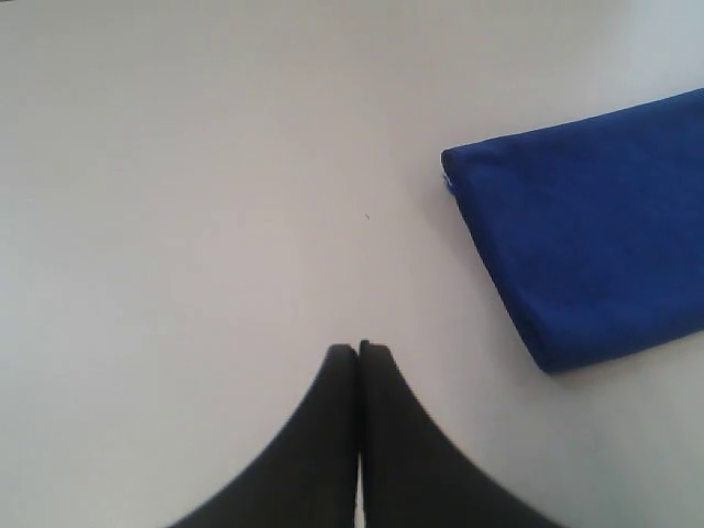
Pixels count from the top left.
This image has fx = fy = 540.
What's the range from the camera to the point at (x=275, y=465)? A rough figure will do. Tell me briefly.
Depth: 3 inches.
Is the point at (x=83, y=488) less than 9 inches out from the lens? True or false?
false
Tell me the distance from the camera to the point at (x=57, y=290). A rough figure will do. Tell me briefly.
That's 14 inches.
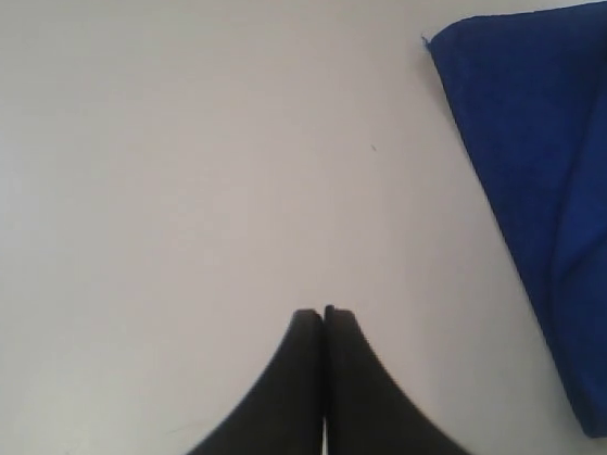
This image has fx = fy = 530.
What's the range from the camera to the point at (x=480, y=143)? A rough figure will do. Tell me briefly.
Depth: 16 inches.
Is the point at (x=372, y=263) less than 20 inches out from the lens? True or false?
true
Tell me the distance from the camera to the point at (x=55, y=270). A rough figure will do. Tell me briefly.
That's 14 inches.
